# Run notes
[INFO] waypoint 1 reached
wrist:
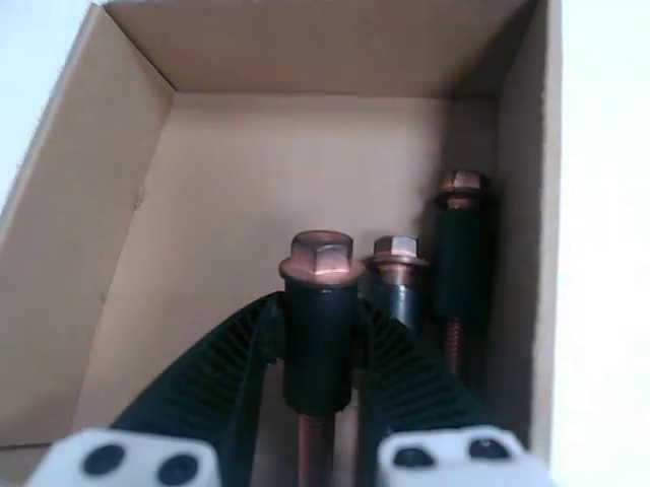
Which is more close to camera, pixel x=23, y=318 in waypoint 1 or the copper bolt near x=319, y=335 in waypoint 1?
The copper bolt near x=319, y=335 in waypoint 1.
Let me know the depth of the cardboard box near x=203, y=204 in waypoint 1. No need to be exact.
About 8 in.
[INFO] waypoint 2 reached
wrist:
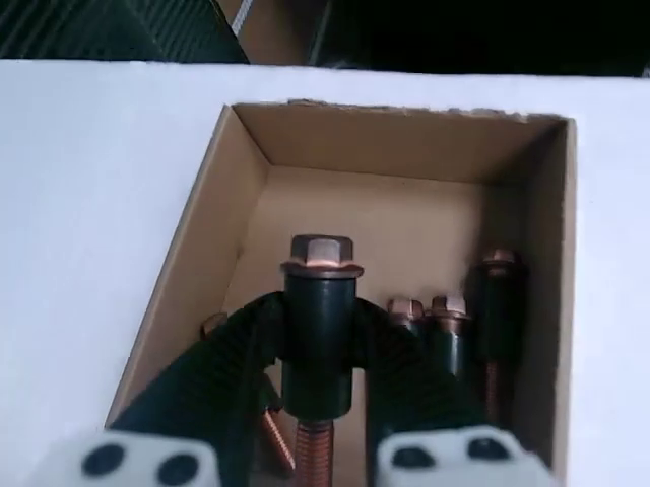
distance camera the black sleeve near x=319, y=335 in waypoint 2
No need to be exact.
About 5 in.
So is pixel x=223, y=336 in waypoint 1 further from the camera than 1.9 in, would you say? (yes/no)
Yes.
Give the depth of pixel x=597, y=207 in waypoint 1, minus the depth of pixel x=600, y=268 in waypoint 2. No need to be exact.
-2 in.
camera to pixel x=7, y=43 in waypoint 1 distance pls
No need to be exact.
About 11 in.
